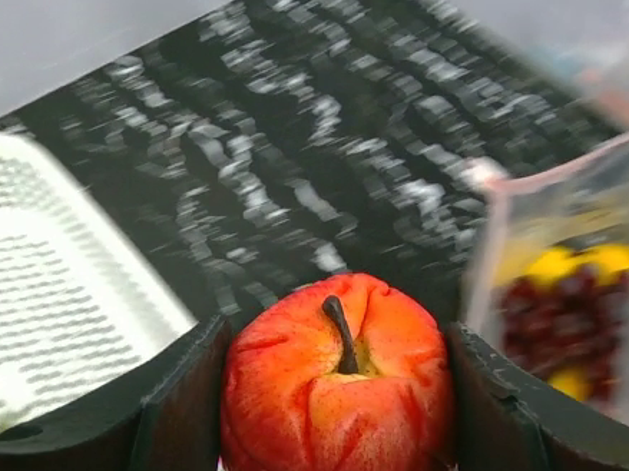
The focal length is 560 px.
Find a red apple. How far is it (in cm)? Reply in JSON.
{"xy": [337, 408], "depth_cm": 11.2}
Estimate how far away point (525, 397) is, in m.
0.09
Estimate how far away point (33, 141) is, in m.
0.55
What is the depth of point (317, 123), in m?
0.60
